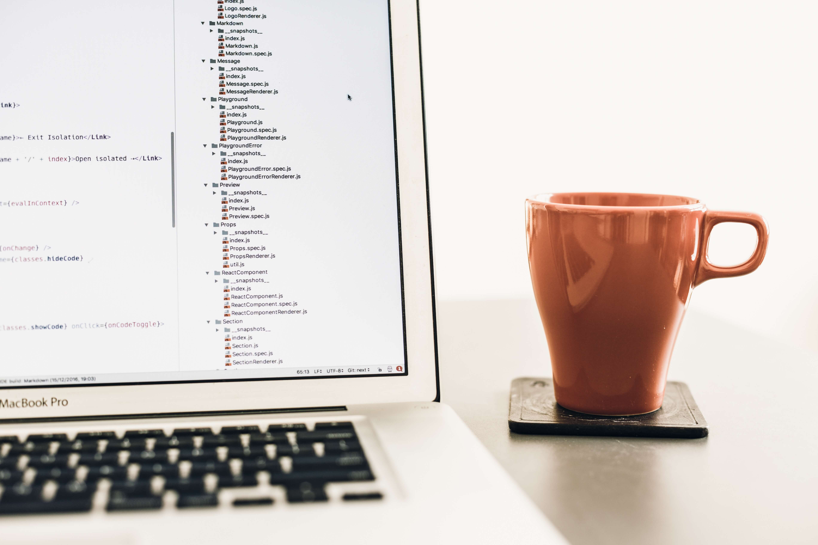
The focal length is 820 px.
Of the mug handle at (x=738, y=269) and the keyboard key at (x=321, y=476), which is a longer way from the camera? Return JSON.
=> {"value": "mug handle"}
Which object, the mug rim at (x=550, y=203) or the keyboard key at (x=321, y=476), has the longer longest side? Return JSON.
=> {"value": "mug rim"}
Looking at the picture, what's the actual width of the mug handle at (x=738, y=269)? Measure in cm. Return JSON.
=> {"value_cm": 3.5}
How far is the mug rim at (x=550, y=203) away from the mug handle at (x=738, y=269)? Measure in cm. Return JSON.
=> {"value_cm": 9.7}
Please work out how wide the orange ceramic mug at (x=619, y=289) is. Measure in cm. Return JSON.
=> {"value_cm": 7.9}
